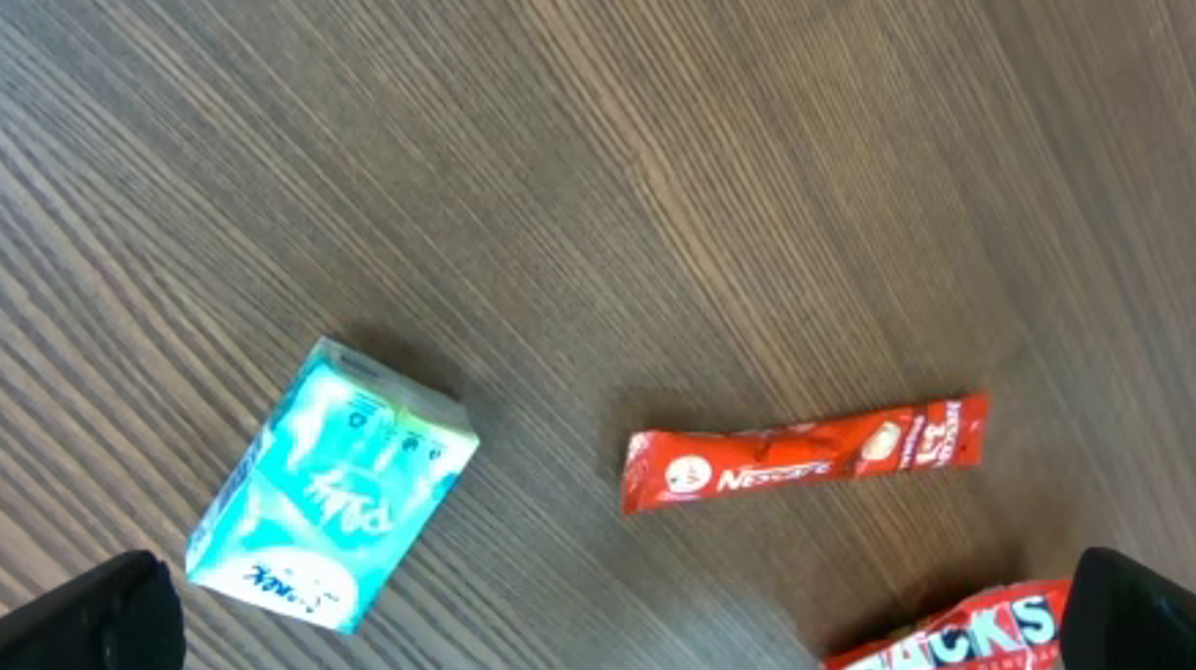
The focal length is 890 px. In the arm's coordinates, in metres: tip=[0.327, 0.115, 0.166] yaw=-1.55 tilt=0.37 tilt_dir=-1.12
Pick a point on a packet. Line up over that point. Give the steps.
Packet: pixel (685, 466)
Going straight down, the gripper lands at: (411, 224)
Error right in the image ≈ 0.084 m
Error up in the image ≈ -0.086 m
Image right, in the arm's axes = (cos(yaw), sin(yaw)) = (cos(-1.55), sin(-1.55)) = (0.021, -1.000)
Image up, in the arm's axes = (-sin(yaw), cos(yaw)) = (1.000, 0.021)
Move = error right × image right + error up × image up = 0.084 × (0.021, -1.000) + (-0.086) × (1.000, 0.021) = (-0.084, -0.086) m
Target = tip + move = (0.327, 0.115) + (-0.084, -0.086) = (0.243, 0.029) m
Distance to move = √((-0.084)² + (-0.086)²) = 0.120 m
Lined up before the move (within 0.02 m)? 0.120 ≥ 0.02, so no
